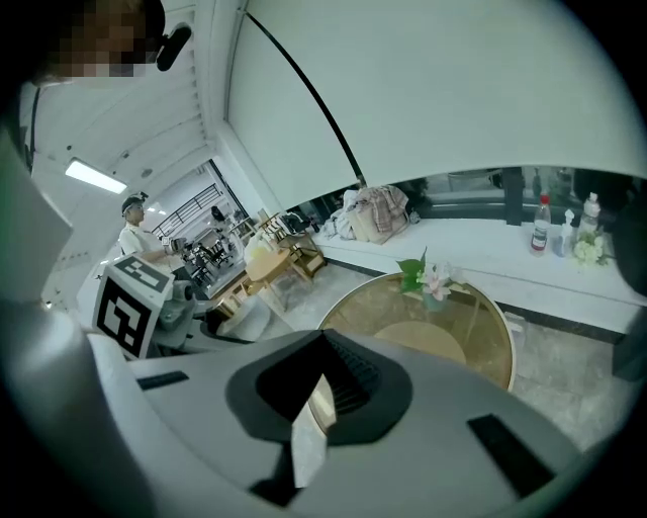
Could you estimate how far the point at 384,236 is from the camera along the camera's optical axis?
896 millimetres

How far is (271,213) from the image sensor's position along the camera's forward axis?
8.042 feet

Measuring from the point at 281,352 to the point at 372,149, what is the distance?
1.020 metres

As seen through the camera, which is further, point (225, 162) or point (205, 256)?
point (205, 256)

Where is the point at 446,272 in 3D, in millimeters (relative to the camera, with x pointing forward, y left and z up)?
(306, -295, -41)

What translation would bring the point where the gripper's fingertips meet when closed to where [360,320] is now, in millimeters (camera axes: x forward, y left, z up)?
(546, -177, -240)

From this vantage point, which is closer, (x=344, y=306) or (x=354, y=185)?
(x=344, y=306)

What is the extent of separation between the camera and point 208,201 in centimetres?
515.6

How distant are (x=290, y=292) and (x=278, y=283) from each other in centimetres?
46.5

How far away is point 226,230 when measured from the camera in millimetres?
3573

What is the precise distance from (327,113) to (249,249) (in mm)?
2799

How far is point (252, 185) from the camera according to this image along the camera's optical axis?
2.208 meters

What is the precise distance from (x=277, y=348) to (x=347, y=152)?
113.3cm

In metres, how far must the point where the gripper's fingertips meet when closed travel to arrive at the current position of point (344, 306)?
0.559

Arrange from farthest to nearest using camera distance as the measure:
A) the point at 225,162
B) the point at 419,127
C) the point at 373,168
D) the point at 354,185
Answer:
the point at 225,162 → the point at 354,185 → the point at 373,168 → the point at 419,127

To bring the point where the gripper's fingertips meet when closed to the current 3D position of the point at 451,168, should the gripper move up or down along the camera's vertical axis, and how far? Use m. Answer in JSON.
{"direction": "up", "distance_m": 0.455}

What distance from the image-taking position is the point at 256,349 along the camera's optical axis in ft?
0.233

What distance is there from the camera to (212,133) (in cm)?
194.5

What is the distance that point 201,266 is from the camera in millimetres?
4348

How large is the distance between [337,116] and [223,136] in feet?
7.377

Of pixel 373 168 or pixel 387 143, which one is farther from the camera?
pixel 373 168

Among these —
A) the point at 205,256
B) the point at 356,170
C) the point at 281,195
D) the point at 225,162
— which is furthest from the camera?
the point at 205,256

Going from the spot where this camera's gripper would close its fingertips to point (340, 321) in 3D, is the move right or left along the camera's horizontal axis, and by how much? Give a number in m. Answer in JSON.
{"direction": "right", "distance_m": 0.080}

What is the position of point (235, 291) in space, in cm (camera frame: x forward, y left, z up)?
(277.8, 176.6, -72.9)

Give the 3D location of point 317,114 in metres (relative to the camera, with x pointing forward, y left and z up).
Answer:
(0.822, 0.035, 0.960)

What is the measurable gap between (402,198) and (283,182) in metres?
1.555

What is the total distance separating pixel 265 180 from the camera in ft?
7.361
